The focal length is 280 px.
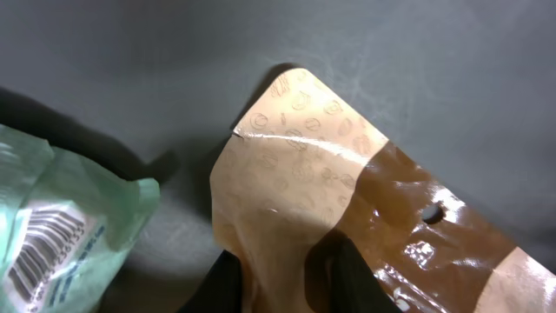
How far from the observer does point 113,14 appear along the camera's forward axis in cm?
7.2

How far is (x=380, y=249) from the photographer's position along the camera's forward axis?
98mm

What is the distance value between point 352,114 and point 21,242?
0.097 metres

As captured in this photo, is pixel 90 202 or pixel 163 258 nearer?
pixel 90 202

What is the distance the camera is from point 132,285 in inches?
4.02

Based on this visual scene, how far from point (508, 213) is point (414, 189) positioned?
47mm

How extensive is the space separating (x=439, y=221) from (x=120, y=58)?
0.116 meters

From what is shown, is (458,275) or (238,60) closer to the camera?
(238,60)

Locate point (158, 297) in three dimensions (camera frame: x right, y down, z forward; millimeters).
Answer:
(-45, 53, 105)

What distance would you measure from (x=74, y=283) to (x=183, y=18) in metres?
0.079

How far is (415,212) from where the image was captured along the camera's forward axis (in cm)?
9.9

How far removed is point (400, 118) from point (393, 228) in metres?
0.038

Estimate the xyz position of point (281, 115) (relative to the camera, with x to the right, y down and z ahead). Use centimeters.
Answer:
(0.1, -1.3, 8.6)

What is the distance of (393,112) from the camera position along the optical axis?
0.302ft

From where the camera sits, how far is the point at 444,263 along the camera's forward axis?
104mm

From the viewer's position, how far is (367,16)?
0.267 ft

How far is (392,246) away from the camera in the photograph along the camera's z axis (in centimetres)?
9.9

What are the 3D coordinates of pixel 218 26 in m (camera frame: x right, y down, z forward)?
(-0.017, -0.036, 0.077)

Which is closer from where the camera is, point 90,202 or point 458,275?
point 90,202

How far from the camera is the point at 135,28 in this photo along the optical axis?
74mm
